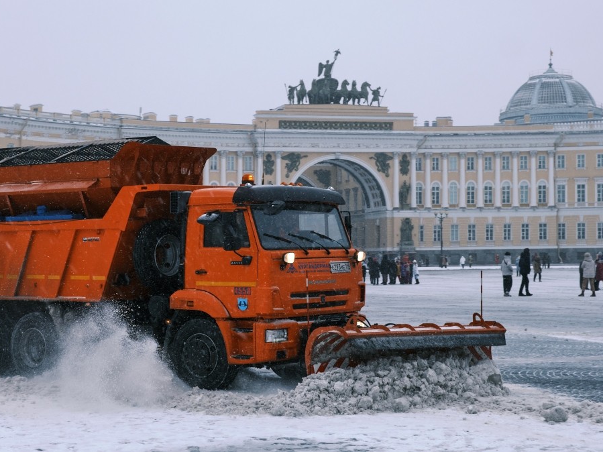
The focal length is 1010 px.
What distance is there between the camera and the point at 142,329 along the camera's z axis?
1189cm

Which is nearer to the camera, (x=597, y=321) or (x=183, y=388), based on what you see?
(x=183, y=388)

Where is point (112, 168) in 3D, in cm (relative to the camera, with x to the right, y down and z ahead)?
(-226, -68, 1210)

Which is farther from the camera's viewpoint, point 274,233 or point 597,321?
point 597,321

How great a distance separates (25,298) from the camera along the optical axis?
12686 millimetres

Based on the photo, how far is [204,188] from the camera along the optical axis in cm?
1173

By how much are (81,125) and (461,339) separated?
69.8 metres

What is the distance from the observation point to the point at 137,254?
11.7 m

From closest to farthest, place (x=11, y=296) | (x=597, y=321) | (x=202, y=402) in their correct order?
(x=202, y=402) < (x=11, y=296) < (x=597, y=321)

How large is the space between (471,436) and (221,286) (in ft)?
11.6

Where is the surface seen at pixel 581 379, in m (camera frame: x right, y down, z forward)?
(3.44, 1.89, 12.44)

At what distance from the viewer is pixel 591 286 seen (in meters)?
31.2

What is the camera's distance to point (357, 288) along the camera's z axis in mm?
11844

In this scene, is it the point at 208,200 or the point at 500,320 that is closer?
the point at 208,200

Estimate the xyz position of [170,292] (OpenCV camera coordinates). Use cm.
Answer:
(-154, 78, 1192)

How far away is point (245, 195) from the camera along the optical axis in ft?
35.8

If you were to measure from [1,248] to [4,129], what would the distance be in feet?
197

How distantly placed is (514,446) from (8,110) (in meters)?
68.2

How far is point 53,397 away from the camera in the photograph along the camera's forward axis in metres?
11.1

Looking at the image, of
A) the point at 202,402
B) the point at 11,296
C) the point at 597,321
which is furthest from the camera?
the point at 597,321

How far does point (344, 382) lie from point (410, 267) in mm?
35515

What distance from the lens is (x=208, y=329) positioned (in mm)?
10968

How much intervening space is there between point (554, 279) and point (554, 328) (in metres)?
29.9
